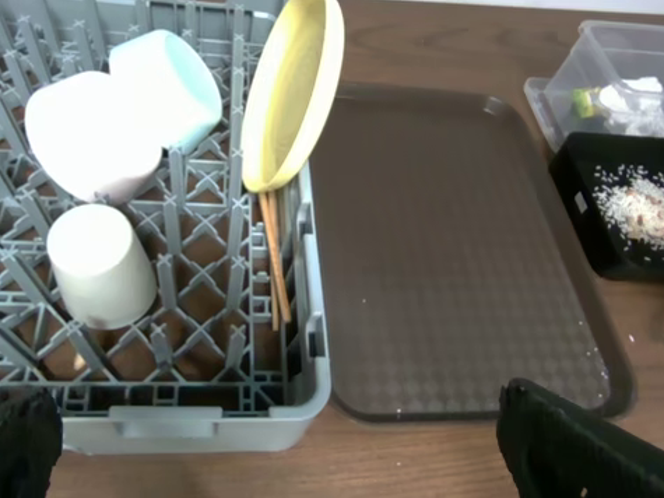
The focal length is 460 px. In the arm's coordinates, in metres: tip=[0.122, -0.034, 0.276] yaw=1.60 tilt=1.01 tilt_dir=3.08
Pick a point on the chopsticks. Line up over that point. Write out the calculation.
Chopsticks: at (276, 260)
Spot straight below the gripper: (216, 488)
Error right in the picture ≈ 0.040 m
Error up in the picture ≈ 0.182 m
Picture right, in the arm's axes = (cos(yaw), sin(yaw)) = (cos(1.60), sin(1.60)) = (-0.029, 1.000)
Picture up, in the arm's axes = (-sin(yaw), cos(yaw)) = (-1.000, -0.029)
Move = error right × picture right + error up × picture up = 0.040 × (-0.029, 1.000) + 0.182 × (-1.000, -0.029) = (-0.183, 0.035) m
Target = tip + move = (0.122, -0.034) + (-0.183, 0.035) = (-0.061, 0.001) m
Distance to move = √((-0.183)² + 0.035²) = 0.186 m
Lined up before the move (within 0.02 m)? 0.186 ≥ 0.02, so no
